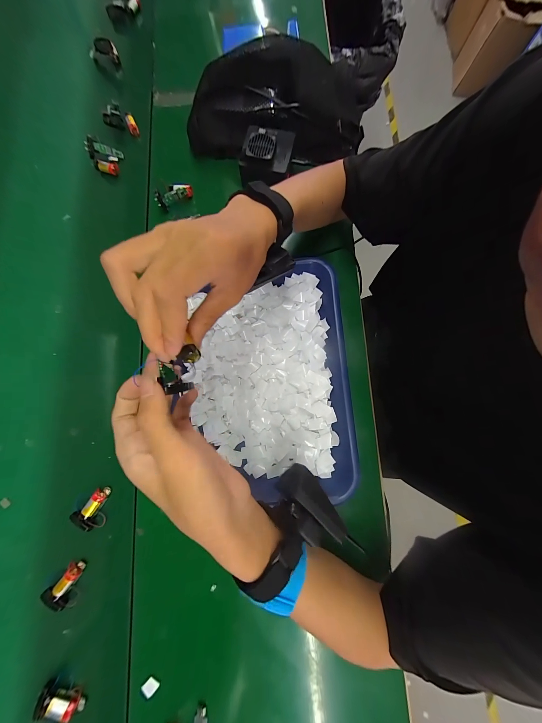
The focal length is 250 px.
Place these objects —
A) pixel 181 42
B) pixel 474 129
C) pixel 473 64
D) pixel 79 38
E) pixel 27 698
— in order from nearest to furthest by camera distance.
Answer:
pixel 474 129 → pixel 27 698 → pixel 181 42 → pixel 79 38 → pixel 473 64

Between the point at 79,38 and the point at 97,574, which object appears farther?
the point at 79,38

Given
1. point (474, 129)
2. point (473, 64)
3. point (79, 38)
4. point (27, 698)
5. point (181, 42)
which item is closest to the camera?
point (474, 129)

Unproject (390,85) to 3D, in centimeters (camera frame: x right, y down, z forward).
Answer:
(66.1, -152.9, 136.9)

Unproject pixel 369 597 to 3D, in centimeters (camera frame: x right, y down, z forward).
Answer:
(9.8, 23.4, 24.5)

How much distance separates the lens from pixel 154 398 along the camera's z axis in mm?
165

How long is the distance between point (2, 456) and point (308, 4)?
996mm

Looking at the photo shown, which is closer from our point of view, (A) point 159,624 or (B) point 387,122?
(A) point 159,624

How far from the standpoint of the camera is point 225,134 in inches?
16.05

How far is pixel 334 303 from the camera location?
35.5 centimetres

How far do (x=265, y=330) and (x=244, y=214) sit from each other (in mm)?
176

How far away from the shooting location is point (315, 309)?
0.37 meters

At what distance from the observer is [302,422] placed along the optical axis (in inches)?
13.44

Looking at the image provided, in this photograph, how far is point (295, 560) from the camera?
19.5 cm

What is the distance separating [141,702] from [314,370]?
0.46m

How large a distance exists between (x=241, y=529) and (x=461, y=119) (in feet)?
1.20

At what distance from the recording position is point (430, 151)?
22.9 centimetres

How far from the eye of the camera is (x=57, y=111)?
1.863 feet

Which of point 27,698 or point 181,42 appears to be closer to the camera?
point 27,698

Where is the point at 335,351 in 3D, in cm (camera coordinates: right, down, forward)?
(9.0, -1.4, 34.5)

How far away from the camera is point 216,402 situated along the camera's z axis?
352 mm

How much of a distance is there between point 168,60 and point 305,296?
0.66 metres

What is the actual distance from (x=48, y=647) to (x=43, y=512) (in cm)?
15.9
